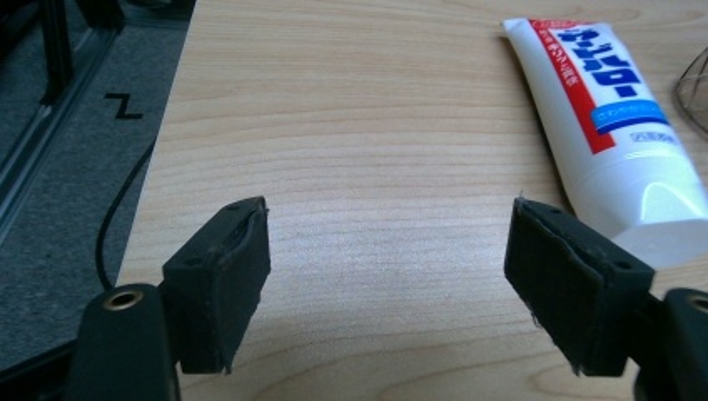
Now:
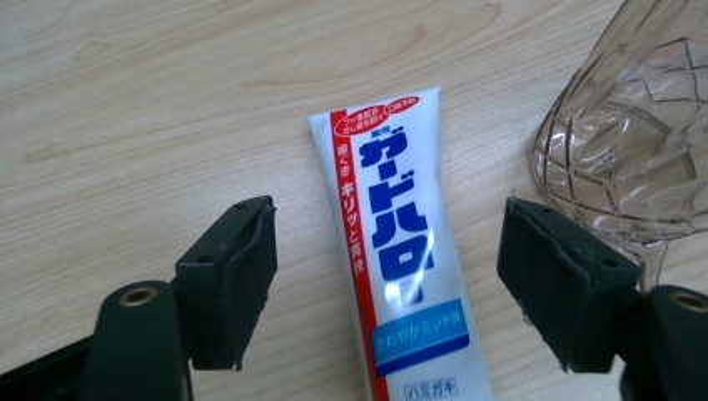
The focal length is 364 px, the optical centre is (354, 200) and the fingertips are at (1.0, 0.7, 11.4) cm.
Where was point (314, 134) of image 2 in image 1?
[509, 30]
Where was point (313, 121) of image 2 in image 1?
[507, 22]
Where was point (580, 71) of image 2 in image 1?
out of view
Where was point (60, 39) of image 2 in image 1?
out of view
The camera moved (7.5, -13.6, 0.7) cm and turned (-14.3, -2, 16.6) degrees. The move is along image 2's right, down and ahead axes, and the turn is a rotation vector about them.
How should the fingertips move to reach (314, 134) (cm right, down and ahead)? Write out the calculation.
Match in image 1: (509, 30)
Lens distortion: small
Without the rotation = (509, 30) rotated by (14.3, 2, -16.6) degrees = (474, -152)
Parallax in y = -152 - 134 = -286 px
Pixels from centre = -152 - 200 = -352 px
Depth = (focal length * move down - pixels from centre * move ahead) / parallax = (364 * (-13.6) - (-352) * 0.7) / (-286) = (-4950.4 - (-246.4)) / (-286) = -4704 / (-286) = 16.4 cm
Right of the camera = (x - centre x) * depth / focal length = (314 - 354) * 16.4 / 364 = -1.8 cm
Down from the camera = (y - centre y) * depth / focal length = (134 - 200) * 16.4 / 364 = -3.0 cm
From the fingertips = (right, down, depth) - fingertips = (-1.8, -3.0, 16.4) - (1.0, 0.7, 11.4) = (-2.8, -3.7, 5.0) cm
If I closed now, would that point be between the fingertips? no
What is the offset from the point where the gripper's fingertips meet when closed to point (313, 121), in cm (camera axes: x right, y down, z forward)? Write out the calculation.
Match in image 1: (507, 22)
Lens distortion: small
Without the rotation = (507, 22) rotated by (14.3, 2, -16.6) degrees = (469, -162)
Parallax in y = -162 - 121 = -283 px
Pixels from centre = -162 - 200 = -362 px
Depth = (focal length * move down - pixels from centre * move ahead) / parallax = (364 * (-13.6) - (-362) * 0.7) / (-283) = (-4950.4 - (-253.4)) / (-283) = -4697 / (-283) = 16.6 cm
Right of the camera = (x - centre x) * depth / focal length = (313 - 354) * 16.6 / 364 = -1.9 cm
Down from the camera = (y - centre y) * depth / focal length = (121 - 200) * 16.6 / 364 = -3.6 cm
From the fingertips = (right, down, depth) - fingertips = (-1.9, -3.6, 16.6) - (1.0, 0.7, 11.4) = (-2.9, -4.3, 5.2) cm
If I closed now, would that point be between the fingertips? no
